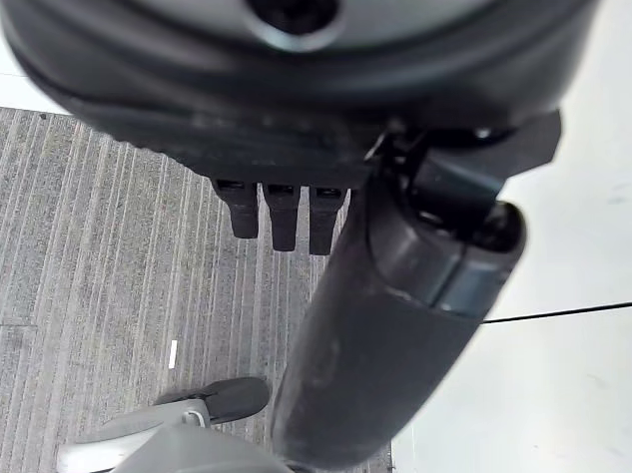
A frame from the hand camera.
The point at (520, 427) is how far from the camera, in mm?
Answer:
288 mm.
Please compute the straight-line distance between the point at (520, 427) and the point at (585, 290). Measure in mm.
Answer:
160 mm.
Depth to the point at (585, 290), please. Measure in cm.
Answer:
23.2 cm.
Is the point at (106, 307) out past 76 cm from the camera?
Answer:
No.
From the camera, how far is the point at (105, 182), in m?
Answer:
0.615 m.
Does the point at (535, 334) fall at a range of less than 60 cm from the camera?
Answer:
Yes.
